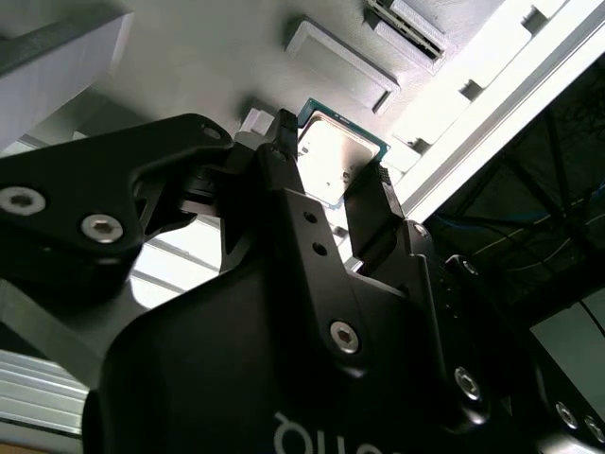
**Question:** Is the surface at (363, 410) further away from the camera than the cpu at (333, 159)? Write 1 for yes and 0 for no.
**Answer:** 0

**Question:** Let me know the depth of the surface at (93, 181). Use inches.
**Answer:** 3 inches

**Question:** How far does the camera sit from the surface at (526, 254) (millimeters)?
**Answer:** 1404 millimeters

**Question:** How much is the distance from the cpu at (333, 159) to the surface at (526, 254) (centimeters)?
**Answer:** 151 centimeters

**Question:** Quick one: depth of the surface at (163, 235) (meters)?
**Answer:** 0.27 meters

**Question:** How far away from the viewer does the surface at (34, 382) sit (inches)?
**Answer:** 16 inches

